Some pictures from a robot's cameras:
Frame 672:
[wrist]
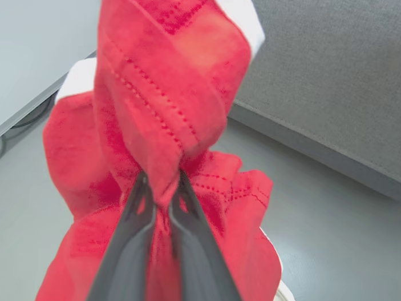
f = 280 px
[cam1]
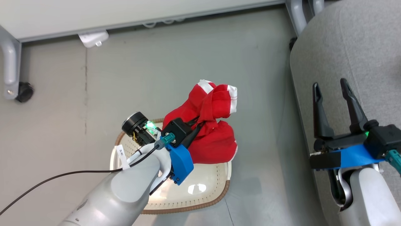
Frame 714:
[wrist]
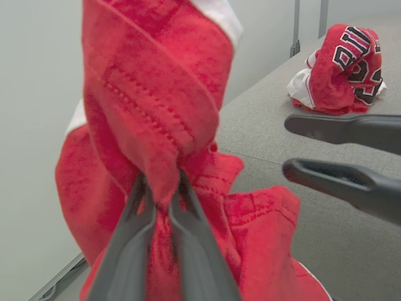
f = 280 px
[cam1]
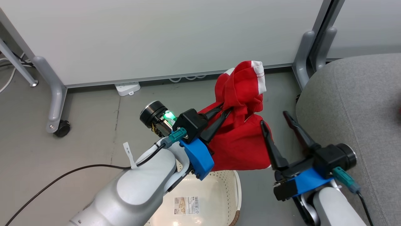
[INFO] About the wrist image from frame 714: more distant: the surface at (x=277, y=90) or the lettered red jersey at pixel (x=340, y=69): surface at (x=277, y=90)
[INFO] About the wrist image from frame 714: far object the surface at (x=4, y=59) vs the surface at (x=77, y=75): surface at (x=77, y=75)
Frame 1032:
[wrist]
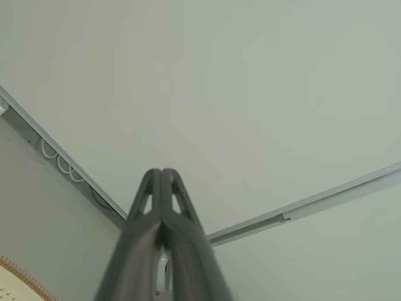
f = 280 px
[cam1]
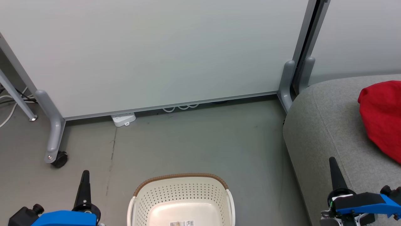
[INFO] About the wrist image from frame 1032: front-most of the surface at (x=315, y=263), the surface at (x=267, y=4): surface at (x=267, y=4)
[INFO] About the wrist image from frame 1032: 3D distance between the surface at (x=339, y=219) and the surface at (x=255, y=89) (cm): 54.3
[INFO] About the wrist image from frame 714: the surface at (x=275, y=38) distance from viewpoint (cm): 137.9
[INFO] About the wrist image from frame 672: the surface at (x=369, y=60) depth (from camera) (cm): 32.4
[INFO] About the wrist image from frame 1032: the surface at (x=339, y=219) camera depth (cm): 92.5
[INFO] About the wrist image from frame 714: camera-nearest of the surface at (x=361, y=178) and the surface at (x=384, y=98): surface at (x=361, y=178)
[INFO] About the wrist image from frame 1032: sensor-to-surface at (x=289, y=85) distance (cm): 66.4
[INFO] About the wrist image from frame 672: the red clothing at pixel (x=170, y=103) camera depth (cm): 8.8
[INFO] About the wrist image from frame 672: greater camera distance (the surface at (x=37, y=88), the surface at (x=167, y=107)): surface at (x=37, y=88)
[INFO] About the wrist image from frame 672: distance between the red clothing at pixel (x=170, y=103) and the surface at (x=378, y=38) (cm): 31.0
